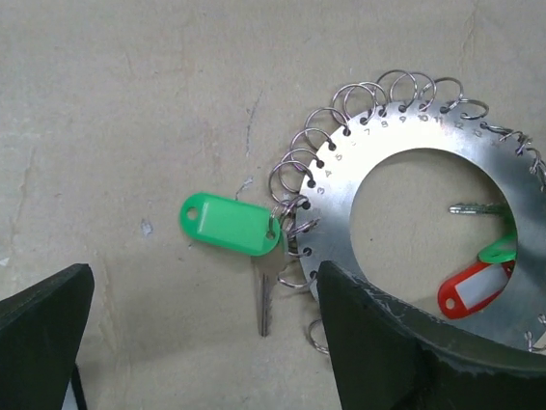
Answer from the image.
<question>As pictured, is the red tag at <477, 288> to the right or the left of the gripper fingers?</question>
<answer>right</answer>
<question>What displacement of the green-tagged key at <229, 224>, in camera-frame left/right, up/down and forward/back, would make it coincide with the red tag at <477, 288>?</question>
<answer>right by 131 millimeters; down by 36 millimeters; forward by 29 millimeters</answer>
